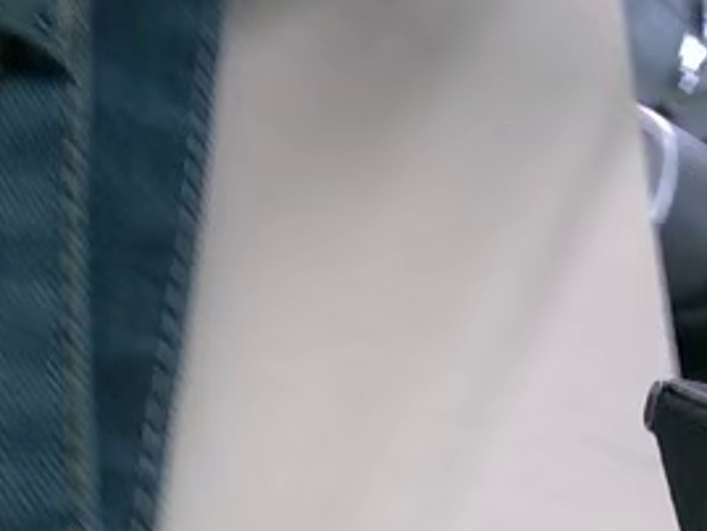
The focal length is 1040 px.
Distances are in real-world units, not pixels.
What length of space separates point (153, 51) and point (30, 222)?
4.0 cm

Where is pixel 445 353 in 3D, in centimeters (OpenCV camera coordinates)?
(1.5, 1.5, 17.5)

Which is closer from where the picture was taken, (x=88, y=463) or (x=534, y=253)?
(x=88, y=463)

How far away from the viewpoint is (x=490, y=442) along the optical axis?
17.3cm

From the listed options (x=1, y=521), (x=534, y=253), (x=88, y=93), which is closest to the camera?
(x=1, y=521)

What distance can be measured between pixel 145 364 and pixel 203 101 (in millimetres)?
45

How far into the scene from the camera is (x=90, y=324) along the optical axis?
0.14 metres

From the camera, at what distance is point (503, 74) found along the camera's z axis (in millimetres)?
204

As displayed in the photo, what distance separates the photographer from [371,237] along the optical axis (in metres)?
0.18

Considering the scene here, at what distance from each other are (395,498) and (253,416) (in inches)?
1.03

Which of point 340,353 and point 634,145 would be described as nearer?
point 340,353

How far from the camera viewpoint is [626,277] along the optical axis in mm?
201

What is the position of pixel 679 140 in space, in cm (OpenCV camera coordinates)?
(12.2, -4.7, 41.0)

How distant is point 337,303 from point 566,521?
0.174 ft

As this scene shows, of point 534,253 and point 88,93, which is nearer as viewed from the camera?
point 88,93

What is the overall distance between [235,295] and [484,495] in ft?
0.17

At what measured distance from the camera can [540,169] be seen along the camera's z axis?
7.88 inches

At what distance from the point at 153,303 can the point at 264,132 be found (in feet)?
0.14

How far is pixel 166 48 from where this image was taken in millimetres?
160

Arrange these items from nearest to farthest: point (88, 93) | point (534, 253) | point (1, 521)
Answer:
point (1, 521) < point (88, 93) < point (534, 253)

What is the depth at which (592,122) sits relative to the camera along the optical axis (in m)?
0.21

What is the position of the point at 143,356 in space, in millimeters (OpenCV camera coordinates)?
(-29, 12, 139)

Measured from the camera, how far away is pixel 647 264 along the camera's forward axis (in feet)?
0.67
